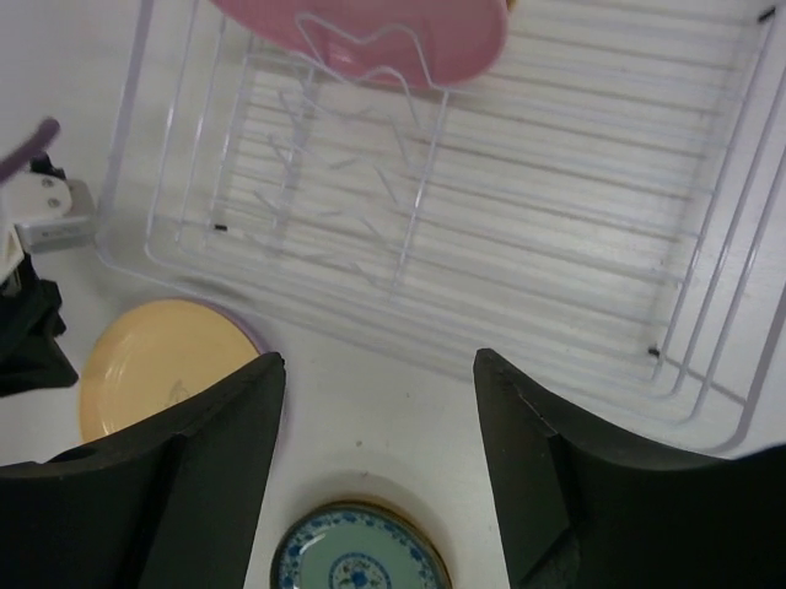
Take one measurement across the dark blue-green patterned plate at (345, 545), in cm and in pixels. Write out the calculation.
True span ~ 12.7 cm
Opposite edges: (279, 546), (430, 546)
Span in pixels = 430 - 279 = 151 px
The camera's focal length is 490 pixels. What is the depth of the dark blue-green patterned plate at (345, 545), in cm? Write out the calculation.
Distance from the camera = focal length * true span / span in pixels = 490 * 12.7 / 151 = 41.2 cm
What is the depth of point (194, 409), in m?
0.097
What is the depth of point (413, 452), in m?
0.391
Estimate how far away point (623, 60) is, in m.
0.337
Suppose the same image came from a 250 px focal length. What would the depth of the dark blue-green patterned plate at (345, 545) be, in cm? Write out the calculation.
Distance from the camera = focal length * true span / span in pixels = 250 * 12.7 / 151 = 21.0 cm
